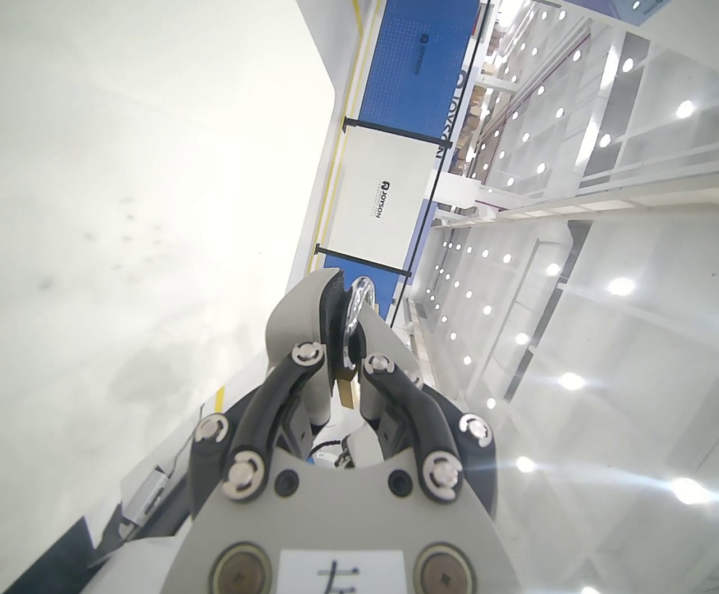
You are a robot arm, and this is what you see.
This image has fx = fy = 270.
Work out how far the spot at pixel (546, 484) is from the spot at pixel (204, 408).
A. 8.08 meters
B. 14.82 meters
A. 8.08 meters
Judging from the image, how far is the spot at pixel (610, 386) from the spot at pixel (577, 447)?
A. 0.38 meters
B. 1.57 meters
C. 0.77 meters
B. 1.57 meters
What depth would a depth sensor at the camera report for the spot at pixel (485, 282)?
A. 24.80 meters
B. 38.73 meters
C. 10.17 meters
D. 15.88 meters
C. 10.17 meters
need distance the spot at pixel (600, 232) to the spot at pixel (485, 282)
A. 2.23 meters
B. 4.01 meters
B. 4.01 meters
How far is the spot at pixel (204, 408) from me, looking through this camera?
A. 0.83 meters
B. 1.83 meters
C. 8.84 meters
D. 4.02 meters
B. 1.83 meters
Checking: how far is the spot at pixel (600, 232) from my camera right now?
A. 26.66 meters
B. 13.17 meters
C. 3.22 meters
D. 6.51 meters
D. 6.51 meters
